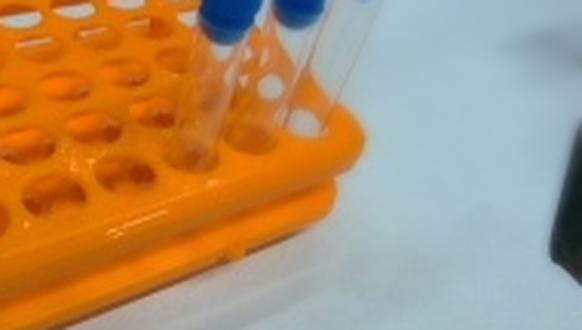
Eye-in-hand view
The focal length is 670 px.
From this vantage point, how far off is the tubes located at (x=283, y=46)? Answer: Roughly 18.5 cm.
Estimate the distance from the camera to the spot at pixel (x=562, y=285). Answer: Roughly 27.8 cm.
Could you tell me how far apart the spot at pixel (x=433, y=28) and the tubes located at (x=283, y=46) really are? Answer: Roughly 24.1 cm.
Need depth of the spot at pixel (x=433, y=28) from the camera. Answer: Roughly 40.6 cm.
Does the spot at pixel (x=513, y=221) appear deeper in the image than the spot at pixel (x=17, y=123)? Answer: Yes.
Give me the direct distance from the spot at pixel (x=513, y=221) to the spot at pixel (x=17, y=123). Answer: Roughly 20.5 cm.
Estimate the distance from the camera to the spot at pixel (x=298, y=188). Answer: Roughly 22.6 cm.
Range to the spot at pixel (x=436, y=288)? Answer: Roughly 25.9 cm.
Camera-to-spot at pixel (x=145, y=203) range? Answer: Roughly 18.6 cm.
